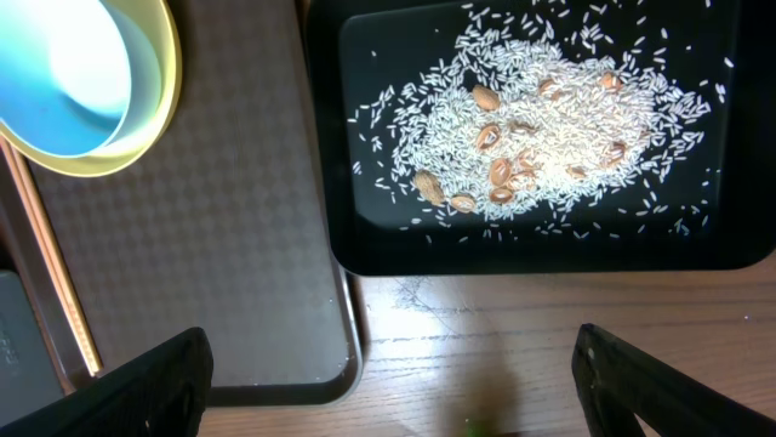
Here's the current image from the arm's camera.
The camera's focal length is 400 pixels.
[request] Checking alignment with the black tray seen at (354, 26): does the arm go left or right? Tell me briefly.
[reply] Easy: left.
[request] How far must you still advance to be level with the black tray seen at (354, 26)? Answer in a sentence.
[reply] The black tray seen at (354, 26) is 23.0 centimeters ahead.
[request] How far should the fingers shift up or down, in the wrist frame, to be in line with the black tray seen at (354, 26)? Tell me briefly.
[reply] About 7.8 centimeters up.
